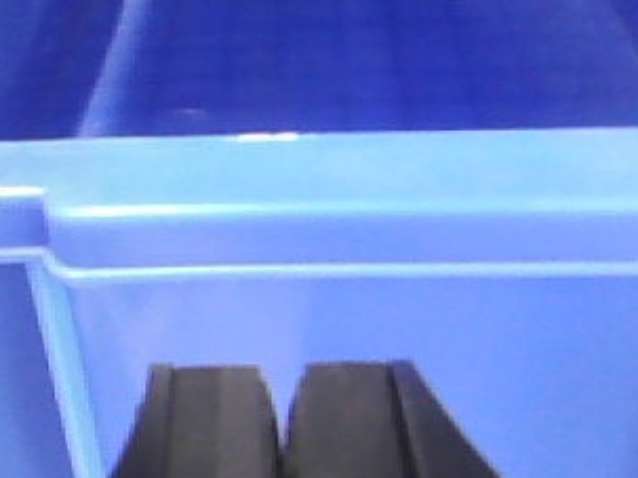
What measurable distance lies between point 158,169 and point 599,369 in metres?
0.097

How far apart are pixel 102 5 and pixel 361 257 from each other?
0.473 m

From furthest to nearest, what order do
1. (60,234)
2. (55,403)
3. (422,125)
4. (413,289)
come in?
(422,125)
(55,403)
(413,289)
(60,234)

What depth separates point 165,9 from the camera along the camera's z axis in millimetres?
606

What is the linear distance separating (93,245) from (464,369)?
0.262ft

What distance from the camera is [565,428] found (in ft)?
0.740

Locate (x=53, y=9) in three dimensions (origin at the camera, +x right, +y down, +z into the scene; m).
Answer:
(-0.143, -0.124, 0.549)

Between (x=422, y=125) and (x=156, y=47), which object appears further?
(x=156, y=47)

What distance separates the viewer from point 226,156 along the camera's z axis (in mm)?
182

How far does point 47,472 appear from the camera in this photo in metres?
0.235

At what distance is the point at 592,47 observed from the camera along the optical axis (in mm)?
550

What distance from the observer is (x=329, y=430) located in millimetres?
97

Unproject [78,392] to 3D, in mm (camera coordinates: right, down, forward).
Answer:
(-48, 31, 212)

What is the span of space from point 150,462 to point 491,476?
30 mm

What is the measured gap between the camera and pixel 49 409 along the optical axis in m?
0.221

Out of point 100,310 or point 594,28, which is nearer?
point 100,310

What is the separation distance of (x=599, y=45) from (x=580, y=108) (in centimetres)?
6.6

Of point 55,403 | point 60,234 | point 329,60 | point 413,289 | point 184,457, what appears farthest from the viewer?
point 329,60

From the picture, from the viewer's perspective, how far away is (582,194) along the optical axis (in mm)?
174

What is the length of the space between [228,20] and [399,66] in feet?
0.369

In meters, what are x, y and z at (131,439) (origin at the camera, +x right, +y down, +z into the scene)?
(-0.017, 0.018, 0.097)

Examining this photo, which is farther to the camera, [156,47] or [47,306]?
[156,47]

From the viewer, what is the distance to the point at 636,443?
22.9 cm
